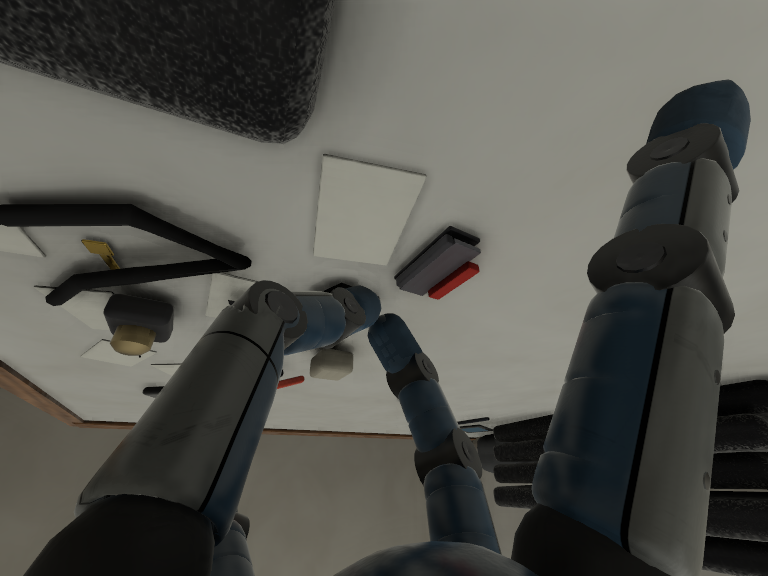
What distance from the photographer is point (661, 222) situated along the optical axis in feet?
0.192

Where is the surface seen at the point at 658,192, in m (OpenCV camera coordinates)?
(0.056, -0.019, 0.063)

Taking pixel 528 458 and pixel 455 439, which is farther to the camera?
pixel 528 458

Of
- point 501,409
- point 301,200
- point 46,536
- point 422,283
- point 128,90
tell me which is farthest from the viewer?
point 46,536

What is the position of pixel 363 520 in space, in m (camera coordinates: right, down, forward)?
(-0.142, 1.614, 2.151)

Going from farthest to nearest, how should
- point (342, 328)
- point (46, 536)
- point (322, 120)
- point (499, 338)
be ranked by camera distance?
point (46, 536)
point (499, 338)
point (322, 120)
point (342, 328)

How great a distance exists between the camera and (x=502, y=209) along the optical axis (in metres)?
0.248

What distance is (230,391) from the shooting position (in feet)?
0.176

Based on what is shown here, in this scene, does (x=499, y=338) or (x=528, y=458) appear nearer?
(x=499, y=338)

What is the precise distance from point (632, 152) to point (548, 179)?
5.1 centimetres

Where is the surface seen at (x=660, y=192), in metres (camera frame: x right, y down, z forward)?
(0.056, -0.019, 0.063)

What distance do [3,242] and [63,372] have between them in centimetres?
46.7

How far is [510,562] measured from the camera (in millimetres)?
30

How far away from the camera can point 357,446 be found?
2363 millimetres

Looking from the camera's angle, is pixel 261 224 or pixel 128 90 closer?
pixel 128 90

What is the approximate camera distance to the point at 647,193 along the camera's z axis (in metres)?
0.065

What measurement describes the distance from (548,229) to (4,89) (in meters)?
0.364

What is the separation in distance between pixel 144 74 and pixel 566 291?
401 millimetres

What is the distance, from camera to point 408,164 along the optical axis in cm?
21.0

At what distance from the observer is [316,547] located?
6.385 feet

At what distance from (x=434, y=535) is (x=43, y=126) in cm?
28.7

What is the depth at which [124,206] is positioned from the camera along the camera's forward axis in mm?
219

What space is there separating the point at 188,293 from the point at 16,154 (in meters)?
0.176
